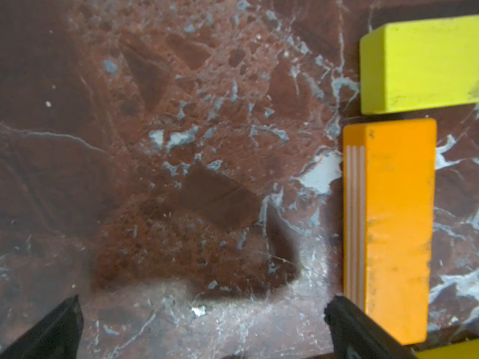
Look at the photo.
Question: What is the yellow bar near (x=450, y=61)'s position relative to the fingertips, in the tool frame in centimetres? Round it. Say it as you would aloud.
Answer: Right: nine centimetres, up: eight centimetres, forward: three centimetres.

Question: What is the orange block near (x=389, y=150)'s position relative to the fingertips, in the tool frame in centimetres? Round it. Say it as you would aloud.
Answer: Right: seven centimetres, up: five centimetres, forward: two centimetres.

